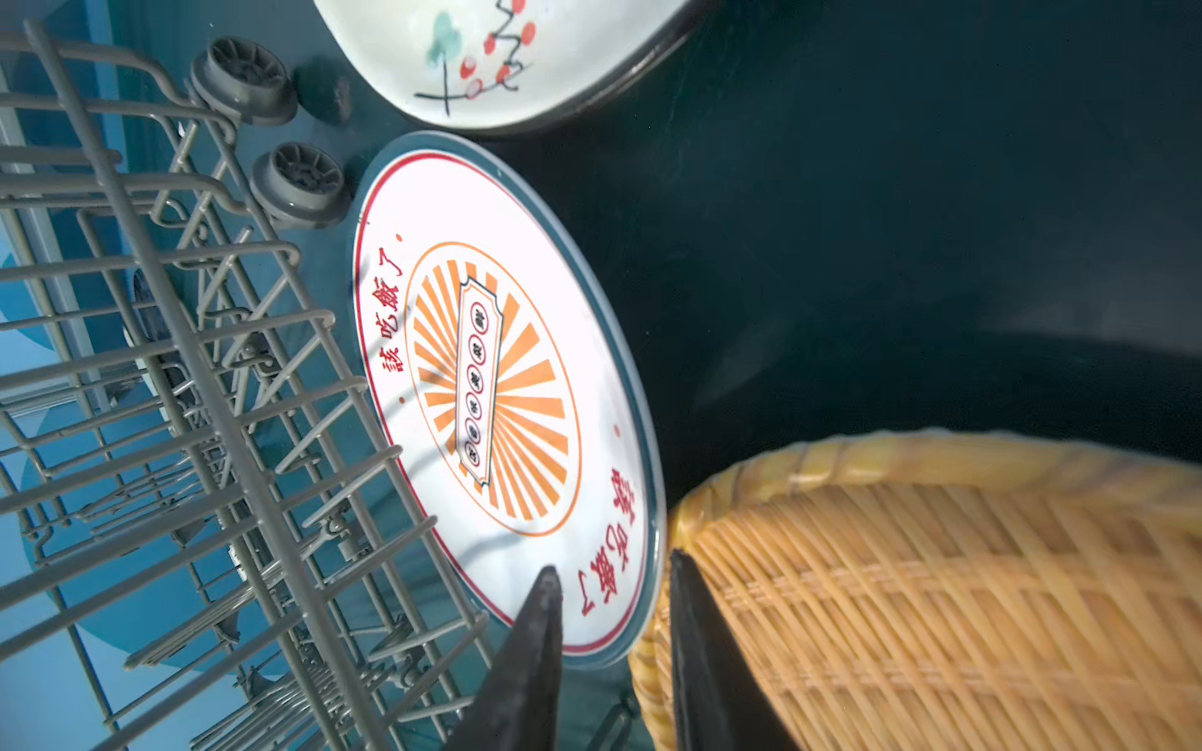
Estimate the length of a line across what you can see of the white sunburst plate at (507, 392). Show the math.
True size ~ 16.1 cm
Opposite edges: (397, 140), (622, 655)
Apparent size = sqrt((622 - 397)**2 + (655 - 140)**2) = 562 px
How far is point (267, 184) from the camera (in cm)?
17.2
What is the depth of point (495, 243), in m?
0.126
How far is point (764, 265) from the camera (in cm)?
10.0
